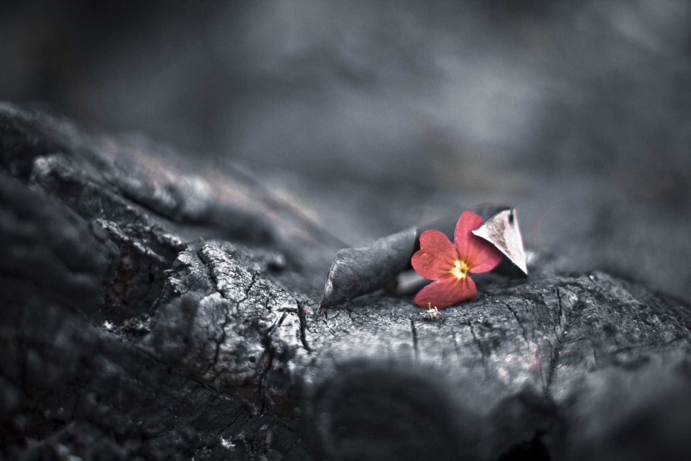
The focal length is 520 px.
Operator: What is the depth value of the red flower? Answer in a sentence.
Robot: It's about 100 millimeters away.
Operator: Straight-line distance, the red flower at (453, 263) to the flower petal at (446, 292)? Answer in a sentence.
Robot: The distance is about 6 millimeters.
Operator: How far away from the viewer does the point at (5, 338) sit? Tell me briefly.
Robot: Around 80 millimeters.
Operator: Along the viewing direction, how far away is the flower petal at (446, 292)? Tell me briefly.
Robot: 100 millimeters, roughly.
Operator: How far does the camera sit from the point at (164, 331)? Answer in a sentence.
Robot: I'd estimate 92 millimeters.
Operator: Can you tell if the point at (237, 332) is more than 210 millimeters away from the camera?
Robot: Nope.
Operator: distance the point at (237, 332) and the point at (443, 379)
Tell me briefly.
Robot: Around 37 millimeters, point to point.
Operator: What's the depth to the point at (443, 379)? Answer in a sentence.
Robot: It's 85 millimeters away.
